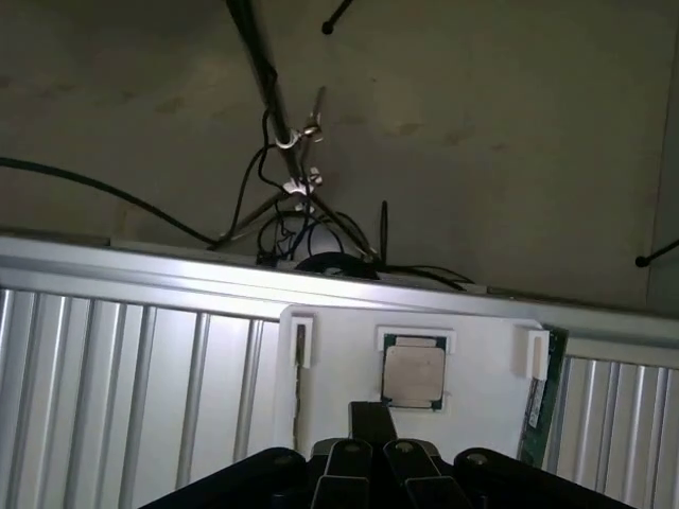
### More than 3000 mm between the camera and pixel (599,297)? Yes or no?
No

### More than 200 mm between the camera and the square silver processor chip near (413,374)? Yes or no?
Yes

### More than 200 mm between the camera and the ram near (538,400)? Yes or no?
Yes

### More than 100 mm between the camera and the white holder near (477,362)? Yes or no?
Yes

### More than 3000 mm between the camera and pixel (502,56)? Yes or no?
No

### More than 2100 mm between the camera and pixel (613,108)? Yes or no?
No

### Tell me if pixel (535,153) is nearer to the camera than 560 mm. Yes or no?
No

